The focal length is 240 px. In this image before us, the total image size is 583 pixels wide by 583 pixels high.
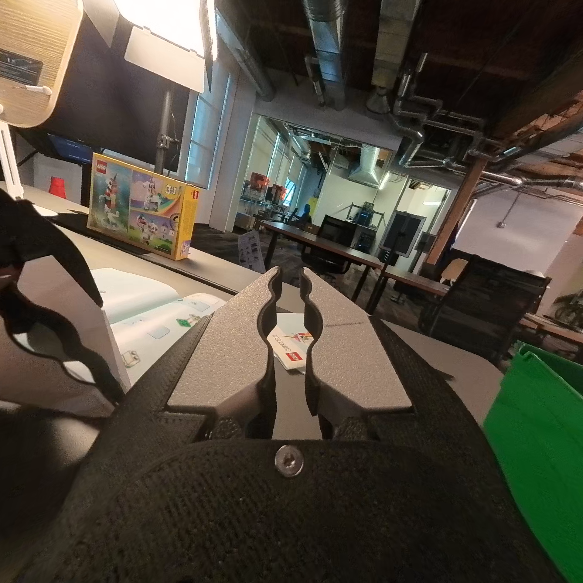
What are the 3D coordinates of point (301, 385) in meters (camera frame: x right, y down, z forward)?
(0.010, 0.094, 0.246)

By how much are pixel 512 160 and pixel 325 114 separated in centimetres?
314.7

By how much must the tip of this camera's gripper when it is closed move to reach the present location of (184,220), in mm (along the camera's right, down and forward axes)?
(-201, -120, 305)

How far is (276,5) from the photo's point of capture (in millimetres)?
3104

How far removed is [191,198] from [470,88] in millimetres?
4951

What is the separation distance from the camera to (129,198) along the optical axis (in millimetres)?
454

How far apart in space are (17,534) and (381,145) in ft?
17.59

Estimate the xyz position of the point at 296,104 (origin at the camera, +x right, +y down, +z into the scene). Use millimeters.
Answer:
(95, -3528, 4618)

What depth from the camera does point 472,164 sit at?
4.21m

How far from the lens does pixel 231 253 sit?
388.4 cm

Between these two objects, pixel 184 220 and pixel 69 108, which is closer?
pixel 184 220

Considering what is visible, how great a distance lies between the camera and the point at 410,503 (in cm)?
4.4

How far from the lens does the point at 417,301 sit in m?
4.85

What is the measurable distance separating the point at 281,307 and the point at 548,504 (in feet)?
1.11

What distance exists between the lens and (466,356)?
478mm

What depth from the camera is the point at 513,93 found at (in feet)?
11.24

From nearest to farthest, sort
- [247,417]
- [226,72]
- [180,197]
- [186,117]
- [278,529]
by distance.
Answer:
[278,529]
[247,417]
[180,197]
[186,117]
[226,72]

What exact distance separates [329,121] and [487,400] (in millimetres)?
5353

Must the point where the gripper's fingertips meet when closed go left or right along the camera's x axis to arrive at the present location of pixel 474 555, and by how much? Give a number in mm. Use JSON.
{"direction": "right", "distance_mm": 29}

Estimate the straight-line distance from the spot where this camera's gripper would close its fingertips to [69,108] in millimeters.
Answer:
1905

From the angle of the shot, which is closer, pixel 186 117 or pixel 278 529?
pixel 278 529

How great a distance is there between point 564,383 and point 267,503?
0.25m

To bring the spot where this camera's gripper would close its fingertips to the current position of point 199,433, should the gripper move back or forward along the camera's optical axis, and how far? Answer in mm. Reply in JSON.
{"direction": "back", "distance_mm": 94}

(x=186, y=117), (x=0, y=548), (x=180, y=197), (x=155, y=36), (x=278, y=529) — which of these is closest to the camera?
(x=278, y=529)

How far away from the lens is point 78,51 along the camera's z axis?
1.25 meters

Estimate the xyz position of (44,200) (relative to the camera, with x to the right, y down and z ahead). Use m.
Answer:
(-0.588, -0.216, 0.582)
